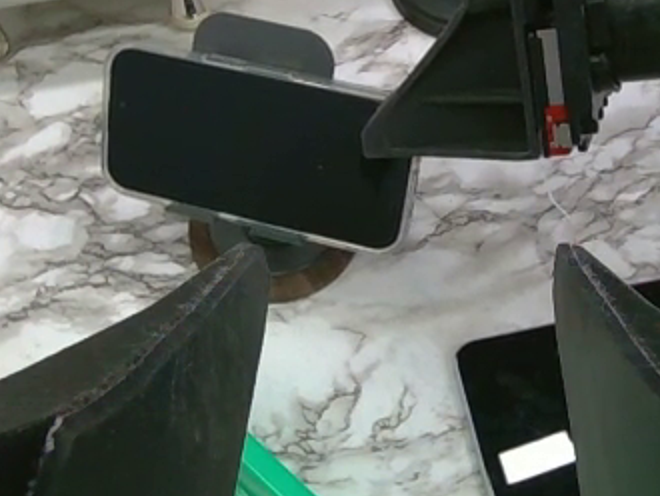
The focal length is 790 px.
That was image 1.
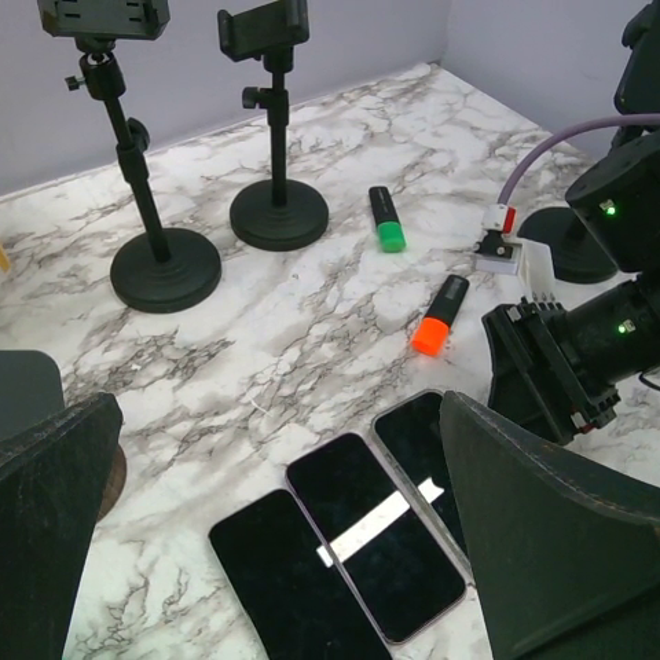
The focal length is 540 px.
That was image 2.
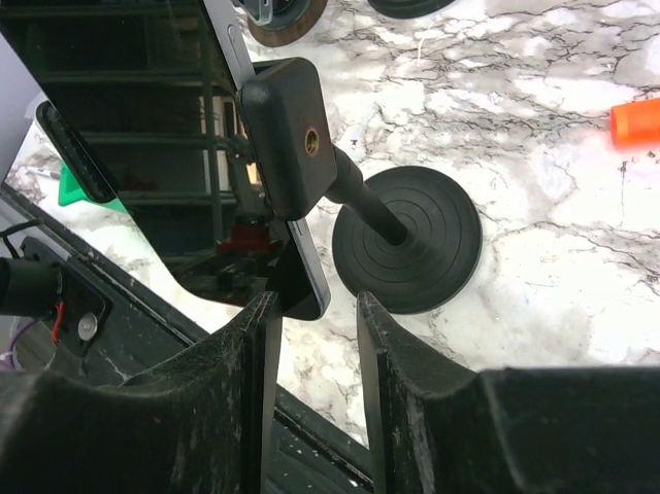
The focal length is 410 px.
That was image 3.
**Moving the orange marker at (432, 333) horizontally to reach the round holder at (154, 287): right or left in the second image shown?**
Left.

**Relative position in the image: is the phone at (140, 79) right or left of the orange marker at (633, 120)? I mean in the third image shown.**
Left.

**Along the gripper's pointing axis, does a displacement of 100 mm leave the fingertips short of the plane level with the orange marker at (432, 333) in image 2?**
Yes.

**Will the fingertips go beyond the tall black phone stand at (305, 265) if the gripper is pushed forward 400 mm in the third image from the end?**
Yes.

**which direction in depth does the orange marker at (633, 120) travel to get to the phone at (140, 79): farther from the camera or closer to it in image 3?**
Closer.

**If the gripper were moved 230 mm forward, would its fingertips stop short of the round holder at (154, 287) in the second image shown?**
Yes.

